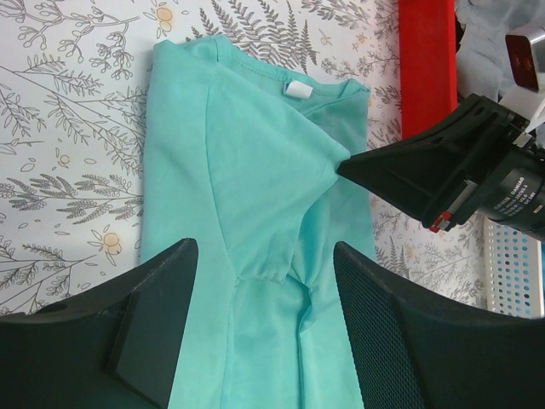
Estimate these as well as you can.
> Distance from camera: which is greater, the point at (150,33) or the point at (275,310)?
point at (275,310)
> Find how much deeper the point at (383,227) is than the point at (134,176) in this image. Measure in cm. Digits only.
15.5
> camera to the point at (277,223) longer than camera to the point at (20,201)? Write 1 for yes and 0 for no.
1
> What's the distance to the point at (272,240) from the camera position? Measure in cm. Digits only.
30.0
